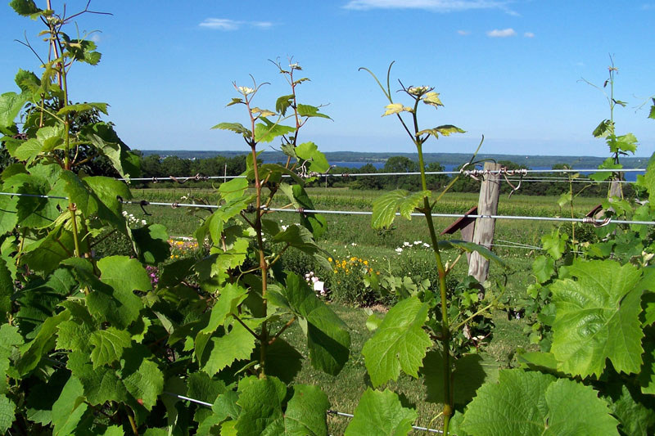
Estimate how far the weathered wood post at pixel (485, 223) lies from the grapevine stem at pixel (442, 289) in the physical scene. 2165 mm.
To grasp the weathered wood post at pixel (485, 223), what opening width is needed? 103 mm.
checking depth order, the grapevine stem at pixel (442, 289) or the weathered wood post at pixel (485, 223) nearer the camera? The grapevine stem.
